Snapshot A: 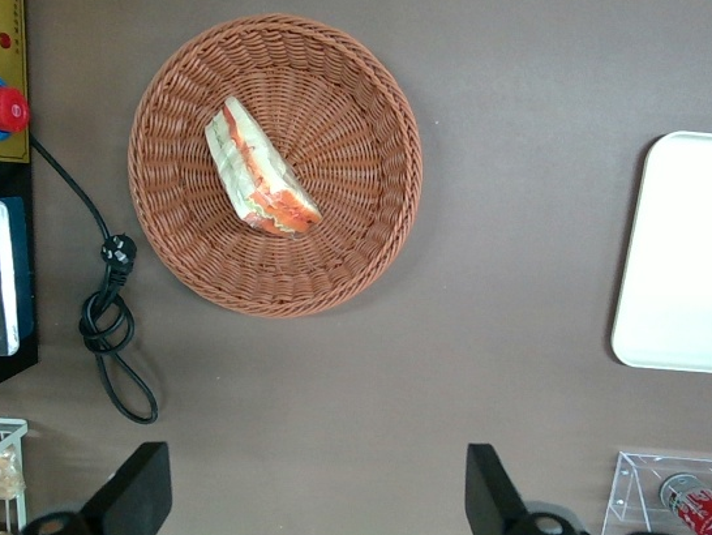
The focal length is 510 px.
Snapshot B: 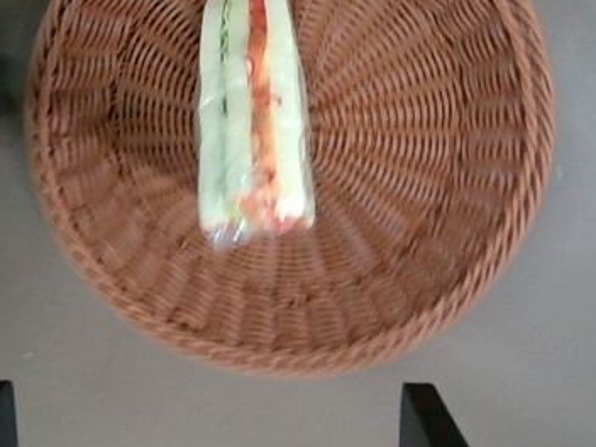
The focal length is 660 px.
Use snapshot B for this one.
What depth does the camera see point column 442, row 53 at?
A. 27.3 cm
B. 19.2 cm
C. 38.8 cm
C
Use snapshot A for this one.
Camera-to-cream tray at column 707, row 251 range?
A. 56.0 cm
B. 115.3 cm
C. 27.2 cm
A
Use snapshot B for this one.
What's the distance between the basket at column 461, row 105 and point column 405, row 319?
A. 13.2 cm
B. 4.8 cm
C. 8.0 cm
A
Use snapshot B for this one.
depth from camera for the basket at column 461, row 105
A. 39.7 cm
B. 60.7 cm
A
